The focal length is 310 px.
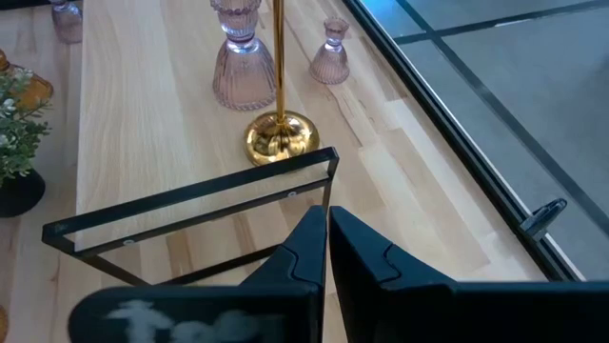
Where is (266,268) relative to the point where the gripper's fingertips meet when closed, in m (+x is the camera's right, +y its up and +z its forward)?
(-0.018, -0.002, -0.045)

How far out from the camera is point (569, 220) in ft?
4.60

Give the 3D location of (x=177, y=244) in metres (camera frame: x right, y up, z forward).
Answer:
(-0.152, -0.089, 0.373)

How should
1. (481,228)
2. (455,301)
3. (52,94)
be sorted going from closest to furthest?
(455,301) < (481,228) < (52,94)

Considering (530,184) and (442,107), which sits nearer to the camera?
(442,107)

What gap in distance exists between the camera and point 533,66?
196.4cm

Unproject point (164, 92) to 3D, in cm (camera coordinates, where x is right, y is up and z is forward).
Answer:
(-13.6, 7.7, 30.2)

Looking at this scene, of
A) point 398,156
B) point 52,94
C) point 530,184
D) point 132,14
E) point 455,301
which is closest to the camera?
point 455,301

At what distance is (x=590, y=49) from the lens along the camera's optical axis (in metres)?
2.08

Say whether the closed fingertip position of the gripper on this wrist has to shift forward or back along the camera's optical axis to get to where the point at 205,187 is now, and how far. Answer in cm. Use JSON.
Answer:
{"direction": "forward", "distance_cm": 10.4}

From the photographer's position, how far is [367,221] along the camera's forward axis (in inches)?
15.69

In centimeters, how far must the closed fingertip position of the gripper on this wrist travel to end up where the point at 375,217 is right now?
30.7

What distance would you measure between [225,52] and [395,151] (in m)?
0.29

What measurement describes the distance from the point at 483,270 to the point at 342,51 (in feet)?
1.23

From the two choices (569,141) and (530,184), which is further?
(569,141)

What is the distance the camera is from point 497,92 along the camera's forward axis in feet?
5.96

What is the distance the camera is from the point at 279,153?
250 mm

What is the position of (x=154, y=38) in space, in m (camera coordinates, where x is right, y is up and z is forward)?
(-0.167, 0.149, 0.345)

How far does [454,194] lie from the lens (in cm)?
42.3

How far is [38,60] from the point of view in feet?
1.74

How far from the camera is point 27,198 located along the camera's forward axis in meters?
0.38

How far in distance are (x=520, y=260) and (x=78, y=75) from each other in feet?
2.34

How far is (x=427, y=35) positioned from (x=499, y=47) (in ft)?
1.57

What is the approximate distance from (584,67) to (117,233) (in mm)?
2727

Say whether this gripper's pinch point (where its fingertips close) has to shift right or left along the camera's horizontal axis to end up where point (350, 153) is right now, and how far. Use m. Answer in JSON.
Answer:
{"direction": "right", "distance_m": 0.060}

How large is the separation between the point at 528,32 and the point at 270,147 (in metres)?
2.66
